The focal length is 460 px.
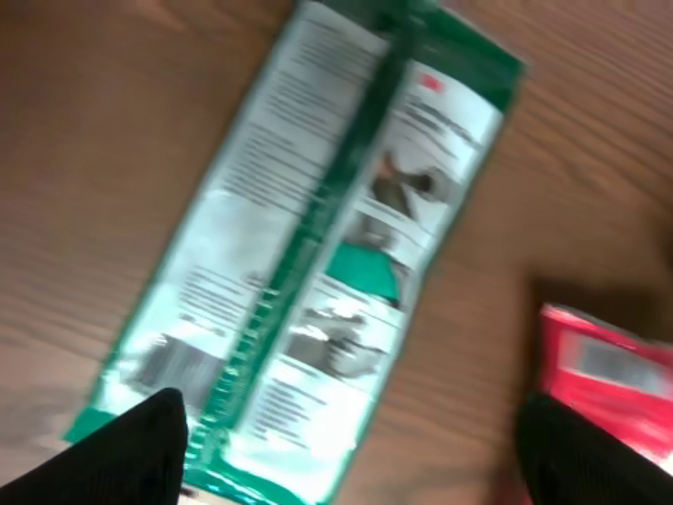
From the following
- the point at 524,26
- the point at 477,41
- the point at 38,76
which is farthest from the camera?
the point at 524,26

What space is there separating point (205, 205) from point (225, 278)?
3.9 cm

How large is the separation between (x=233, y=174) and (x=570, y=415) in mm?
200

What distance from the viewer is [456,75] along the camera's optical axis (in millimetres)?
261

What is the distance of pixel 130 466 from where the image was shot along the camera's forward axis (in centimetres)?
7.6

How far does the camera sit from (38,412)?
230 mm

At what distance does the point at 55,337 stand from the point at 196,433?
0.281 ft

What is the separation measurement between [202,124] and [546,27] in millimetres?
232

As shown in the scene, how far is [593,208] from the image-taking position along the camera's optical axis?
30.3cm

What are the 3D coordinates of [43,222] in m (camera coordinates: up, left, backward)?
(0.015, 0.147, -0.231)

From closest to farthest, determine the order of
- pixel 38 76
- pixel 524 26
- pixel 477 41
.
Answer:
pixel 38 76 → pixel 477 41 → pixel 524 26

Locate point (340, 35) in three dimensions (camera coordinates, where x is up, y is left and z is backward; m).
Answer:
(0.121, -0.002, -0.255)

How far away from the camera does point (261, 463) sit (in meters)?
0.239

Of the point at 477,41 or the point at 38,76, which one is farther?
the point at 477,41

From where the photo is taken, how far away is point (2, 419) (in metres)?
0.227

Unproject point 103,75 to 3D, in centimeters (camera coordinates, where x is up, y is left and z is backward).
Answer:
(9.2, 12.0, -23.9)

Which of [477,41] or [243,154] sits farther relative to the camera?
[477,41]

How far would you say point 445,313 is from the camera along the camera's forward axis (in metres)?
0.278

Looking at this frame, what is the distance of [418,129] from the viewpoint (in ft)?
0.828

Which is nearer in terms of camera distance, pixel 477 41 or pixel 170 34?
pixel 170 34

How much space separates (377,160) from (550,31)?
6.40 inches

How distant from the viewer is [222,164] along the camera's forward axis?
0.787 feet

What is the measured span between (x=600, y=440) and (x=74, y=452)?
8.0 centimetres
